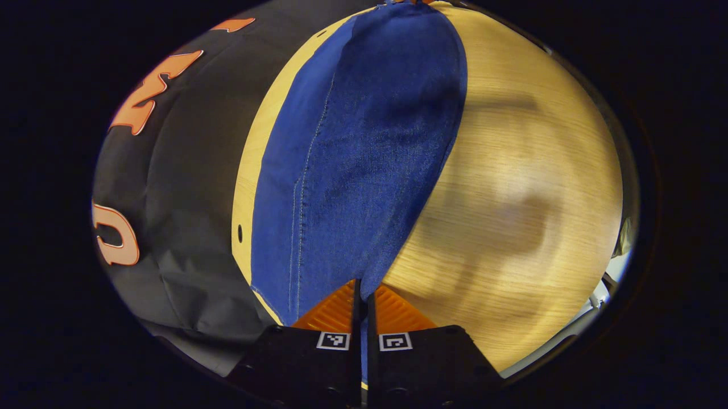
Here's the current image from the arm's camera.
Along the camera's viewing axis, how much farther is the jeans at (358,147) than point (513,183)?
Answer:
About 3 in.
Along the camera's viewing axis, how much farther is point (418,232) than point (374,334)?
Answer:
About 2 in.
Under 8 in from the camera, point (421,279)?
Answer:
Yes.
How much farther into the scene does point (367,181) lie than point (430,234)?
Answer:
About 1 in.
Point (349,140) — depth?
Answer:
About 6 in.
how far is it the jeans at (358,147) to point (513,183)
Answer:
About 5 in.
